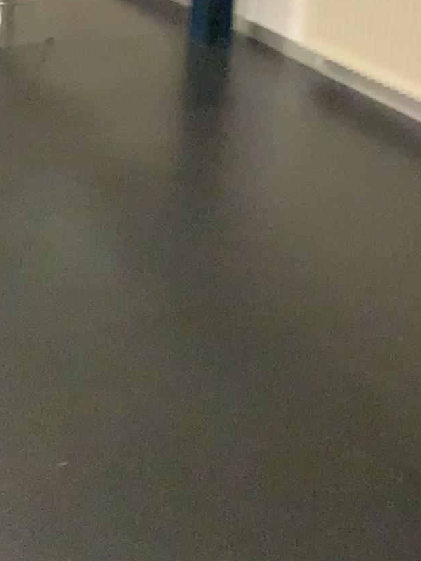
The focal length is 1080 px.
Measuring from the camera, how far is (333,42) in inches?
177

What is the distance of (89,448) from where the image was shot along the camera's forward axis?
2283mm

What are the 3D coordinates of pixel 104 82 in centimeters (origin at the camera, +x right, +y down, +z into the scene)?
(-43, -78, 426)

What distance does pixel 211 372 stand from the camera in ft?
8.41

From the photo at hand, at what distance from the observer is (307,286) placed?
2.94m

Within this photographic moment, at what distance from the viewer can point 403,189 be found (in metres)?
3.55

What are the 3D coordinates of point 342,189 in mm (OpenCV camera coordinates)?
(433, -295, 3515)

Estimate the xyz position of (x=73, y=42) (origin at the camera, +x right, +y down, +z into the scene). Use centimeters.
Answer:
(-61, -104, 470)

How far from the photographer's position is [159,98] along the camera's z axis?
13.6 ft

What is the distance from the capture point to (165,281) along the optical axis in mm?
2915

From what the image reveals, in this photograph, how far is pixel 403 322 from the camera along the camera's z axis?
2.82 metres

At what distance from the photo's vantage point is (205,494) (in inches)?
86.1
